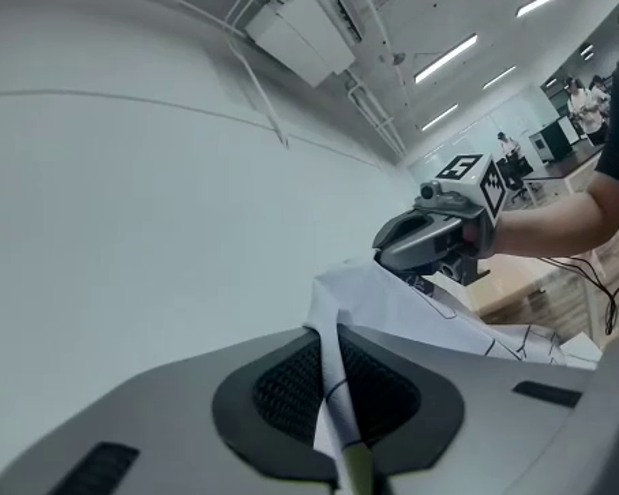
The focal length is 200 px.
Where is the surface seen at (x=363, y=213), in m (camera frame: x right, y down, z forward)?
(0.374, -0.234, 1.381)

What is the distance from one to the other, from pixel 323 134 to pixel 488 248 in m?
1.722

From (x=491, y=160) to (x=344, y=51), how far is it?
1923 millimetres

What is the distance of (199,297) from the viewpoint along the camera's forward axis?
0.414 metres

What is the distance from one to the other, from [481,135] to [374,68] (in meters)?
4.176

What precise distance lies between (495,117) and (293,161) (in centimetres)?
673.5

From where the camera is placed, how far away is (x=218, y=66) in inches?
33.30

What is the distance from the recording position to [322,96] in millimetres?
2287

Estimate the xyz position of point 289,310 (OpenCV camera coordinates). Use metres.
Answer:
(-0.056, 0.176, 0.572)

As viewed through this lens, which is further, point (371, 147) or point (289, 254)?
point (371, 147)

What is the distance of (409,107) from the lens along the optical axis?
4.386 m

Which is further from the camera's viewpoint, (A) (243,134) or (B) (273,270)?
(A) (243,134)

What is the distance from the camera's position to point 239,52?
100.9 cm

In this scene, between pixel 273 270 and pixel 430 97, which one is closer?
pixel 273 270

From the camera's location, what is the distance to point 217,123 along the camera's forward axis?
672 mm

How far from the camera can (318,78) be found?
4.910ft

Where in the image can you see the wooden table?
(532, 281)

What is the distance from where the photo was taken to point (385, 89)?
318.0 cm

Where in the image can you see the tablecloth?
[341,411]
